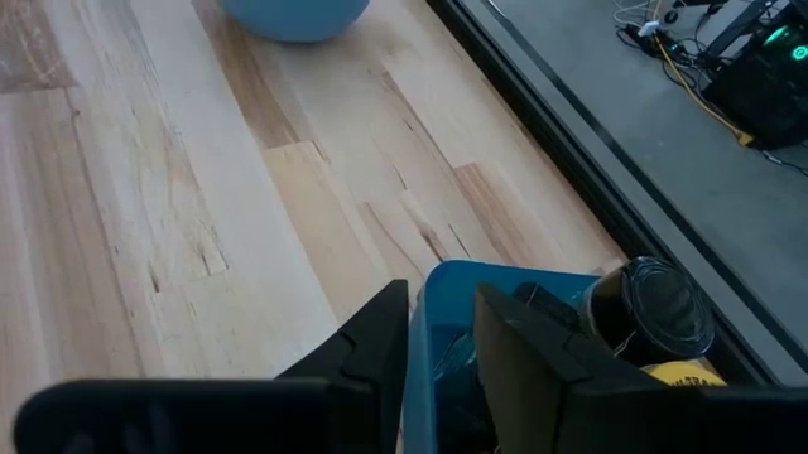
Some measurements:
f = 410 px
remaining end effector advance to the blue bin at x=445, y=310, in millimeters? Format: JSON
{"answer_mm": 82}
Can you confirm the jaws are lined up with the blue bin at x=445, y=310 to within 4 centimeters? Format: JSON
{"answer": false}
